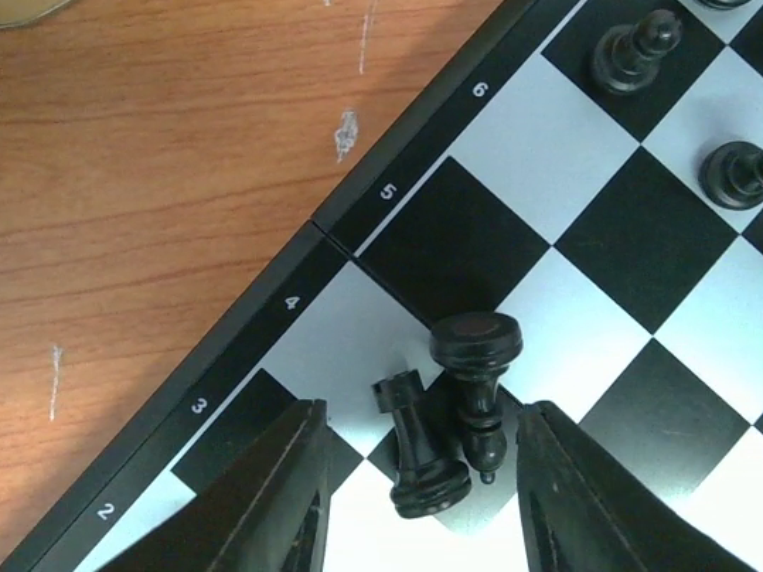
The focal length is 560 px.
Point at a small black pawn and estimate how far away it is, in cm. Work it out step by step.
Location: (432, 483)
Endpoints: (405, 373), (435, 511)
Apparent size = √((435 − 405)² + (511 − 373)²) = 141 px
True size ≈ 2.8 cm
Distance from the camera = focal length × true size / apparent size = 560 × 2.8 / 141 = 11.1 cm
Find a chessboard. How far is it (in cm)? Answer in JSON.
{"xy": [532, 196], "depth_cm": 12.7}
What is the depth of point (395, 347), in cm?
12.6
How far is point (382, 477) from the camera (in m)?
0.126
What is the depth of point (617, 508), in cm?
5.9
